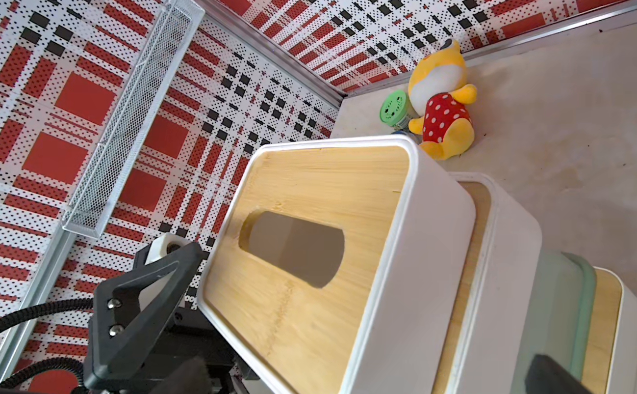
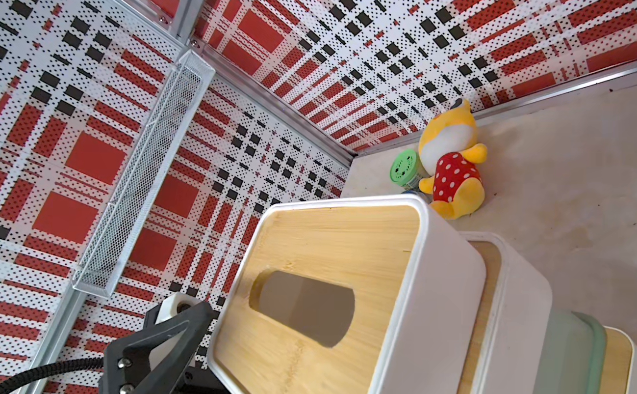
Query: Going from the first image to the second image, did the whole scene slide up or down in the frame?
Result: Down
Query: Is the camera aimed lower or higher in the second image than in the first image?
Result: Higher
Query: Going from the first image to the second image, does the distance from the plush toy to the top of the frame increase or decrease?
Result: Increase
